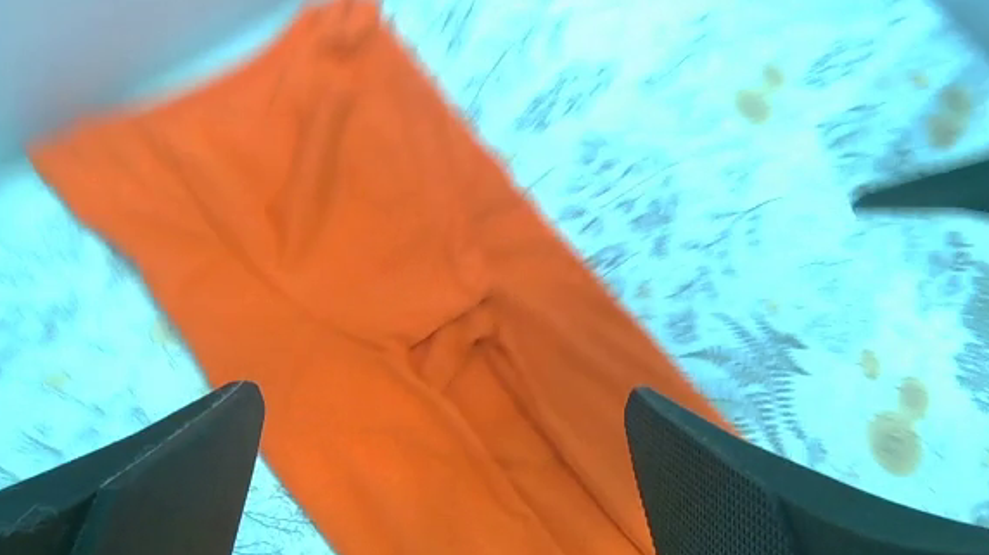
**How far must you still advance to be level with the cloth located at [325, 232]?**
~217 mm

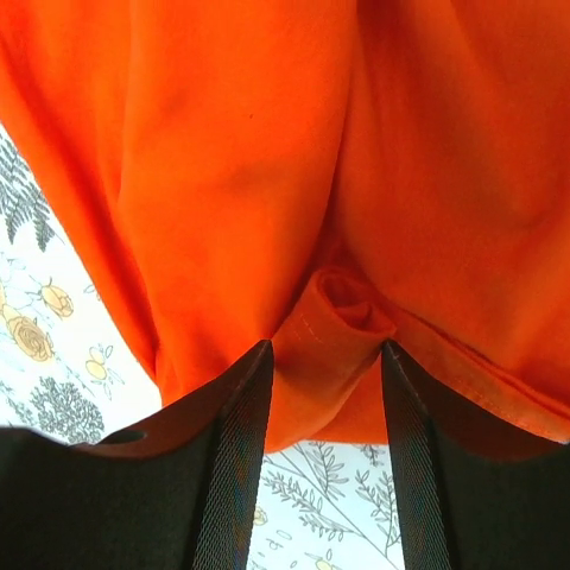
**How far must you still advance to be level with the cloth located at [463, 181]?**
~21 mm

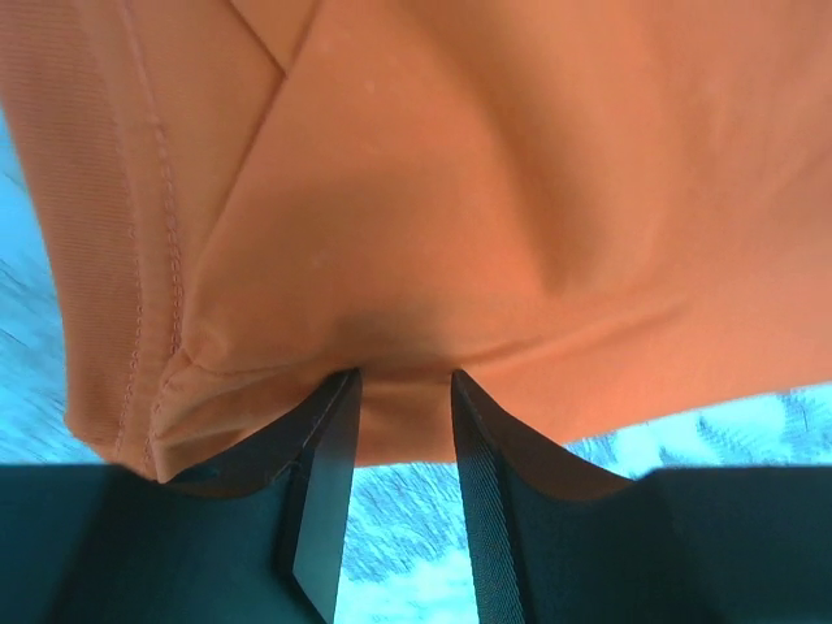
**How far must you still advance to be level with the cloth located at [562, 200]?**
~21 mm

